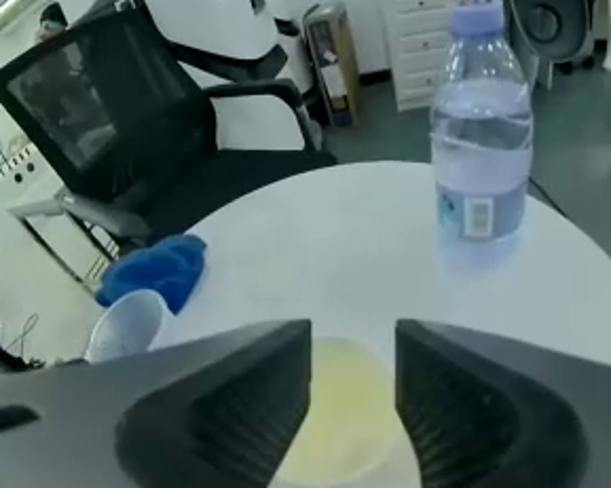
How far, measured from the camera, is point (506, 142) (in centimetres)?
15.2

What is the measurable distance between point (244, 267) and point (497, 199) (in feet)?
0.798

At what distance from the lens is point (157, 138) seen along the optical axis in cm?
81.6

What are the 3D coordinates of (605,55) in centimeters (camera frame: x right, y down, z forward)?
(203.0, -116.0, 132.4)

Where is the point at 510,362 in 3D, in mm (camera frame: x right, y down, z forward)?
(48, 31, 69)

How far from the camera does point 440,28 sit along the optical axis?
1283 mm

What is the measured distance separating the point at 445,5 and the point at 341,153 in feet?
3.115

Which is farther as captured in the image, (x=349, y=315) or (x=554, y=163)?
(x=554, y=163)

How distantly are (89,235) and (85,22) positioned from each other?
857 millimetres

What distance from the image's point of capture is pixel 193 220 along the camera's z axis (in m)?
0.793

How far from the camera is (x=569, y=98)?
1314mm

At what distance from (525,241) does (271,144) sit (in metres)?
0.983

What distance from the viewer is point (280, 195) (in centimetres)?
39.3

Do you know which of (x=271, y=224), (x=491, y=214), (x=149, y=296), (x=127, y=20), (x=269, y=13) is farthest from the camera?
(x=269, y=13)

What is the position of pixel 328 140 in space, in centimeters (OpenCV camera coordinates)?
(12.4, -57.0, 169.1)

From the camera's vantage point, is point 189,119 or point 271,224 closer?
point 271,224

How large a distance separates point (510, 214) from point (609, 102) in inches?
78.02

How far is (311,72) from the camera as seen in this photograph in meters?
1.695

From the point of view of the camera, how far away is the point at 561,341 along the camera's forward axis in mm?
182

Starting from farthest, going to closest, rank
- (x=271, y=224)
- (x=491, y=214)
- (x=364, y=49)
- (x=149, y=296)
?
1. (x=364, y=49)
2. (x=271, y=224)
3. (x=149, y=296)
4. (x=491, y=214)

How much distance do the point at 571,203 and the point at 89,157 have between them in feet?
5.112

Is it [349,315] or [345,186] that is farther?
[345,186]

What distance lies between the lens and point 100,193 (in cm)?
70.9
